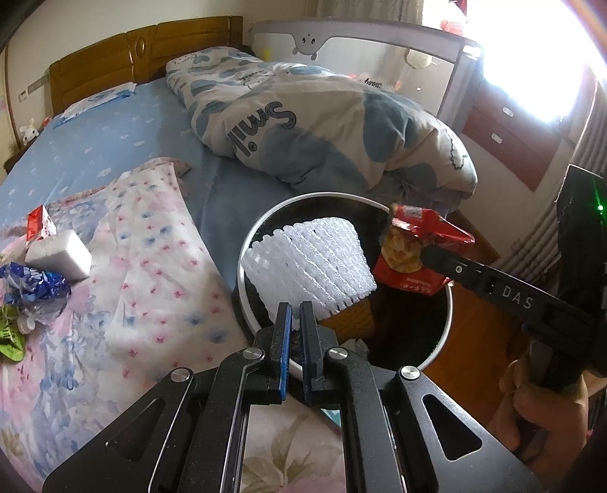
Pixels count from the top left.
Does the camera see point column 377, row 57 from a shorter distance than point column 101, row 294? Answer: no
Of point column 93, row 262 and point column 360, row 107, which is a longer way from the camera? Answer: That's point column 360, row 107.
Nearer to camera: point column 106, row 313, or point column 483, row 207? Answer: Point column 106, row 313 is the nearer one.
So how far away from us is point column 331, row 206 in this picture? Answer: The depth is 0.255m.
